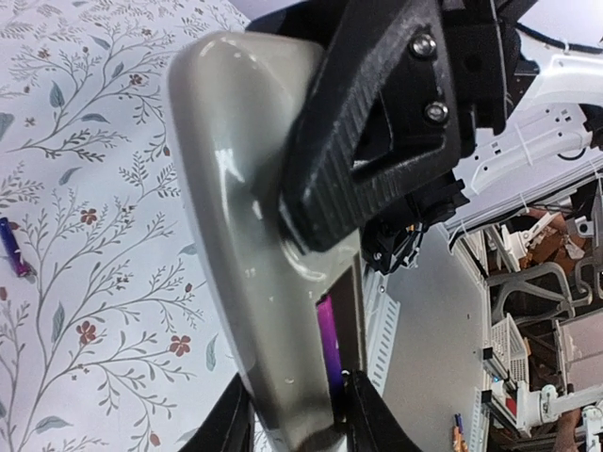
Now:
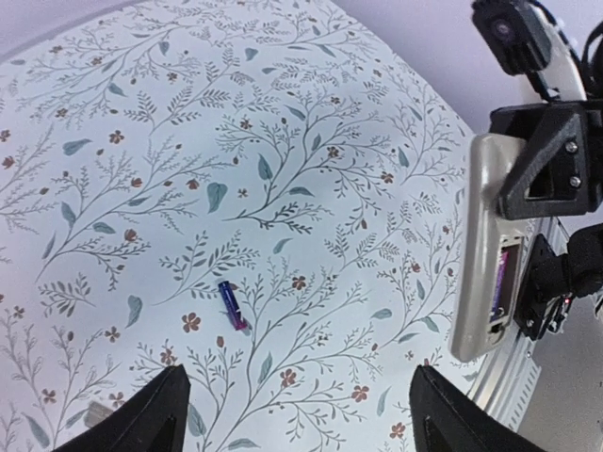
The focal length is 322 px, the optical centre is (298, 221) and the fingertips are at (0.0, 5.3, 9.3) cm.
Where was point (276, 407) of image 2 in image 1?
[79, 371]
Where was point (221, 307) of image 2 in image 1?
[1, 252]
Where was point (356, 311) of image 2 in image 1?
[160, 246]
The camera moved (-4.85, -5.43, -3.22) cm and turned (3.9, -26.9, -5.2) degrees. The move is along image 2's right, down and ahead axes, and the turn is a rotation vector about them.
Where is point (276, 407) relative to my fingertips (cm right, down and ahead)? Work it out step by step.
In image 1: (79, 371)
Lens distortion: too large to triangulate
Depth ≈ 24.3 cm
Right of the camera ≈ -1.9 cm
Down from the camera ≈ 15.9 cm
Offset = (right, down, depth) - fingertips = (-1.9, 15.9, 24.3) - (0.0, 5.3, 9.3) = (-1.9, 10.6, 15.0) cm
Would the fingertips close on that exact spot? no
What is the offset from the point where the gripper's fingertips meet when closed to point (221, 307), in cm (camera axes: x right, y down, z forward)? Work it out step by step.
In image 1: (1, 252)
Lens distortion: too large to triangulate
Depth ≈ 26.3 cm
Right of the camera ≈ -6.6 cm
Down from the camera ≈ 7.4 cm
Offset = (right, down, depth) - fingertips = (-6.6, 7.4, 26.3) - (0.0, 5.3, 9.3) = (-6.6, 2.1, 17.0) cm
Would the fingertips close on that exact spot? no
